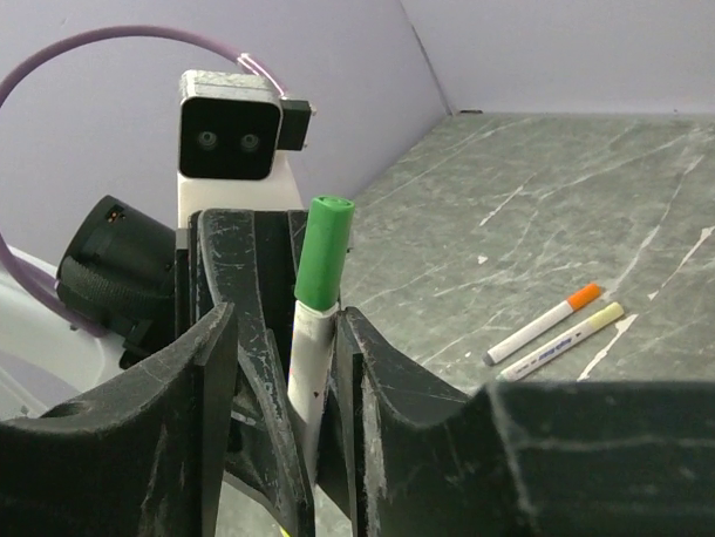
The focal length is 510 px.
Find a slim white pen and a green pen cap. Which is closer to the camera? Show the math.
Slim white pen: at (583, 297), depth ≈ 46.2 cm
Green pen cap: at (331, 209), depth ≈ 12.7 cm
Depths: 12.7 < 46.2
Closer to the camera: green pen cap
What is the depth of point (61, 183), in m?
0.681
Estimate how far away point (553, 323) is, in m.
0.464
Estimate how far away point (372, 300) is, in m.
0.636
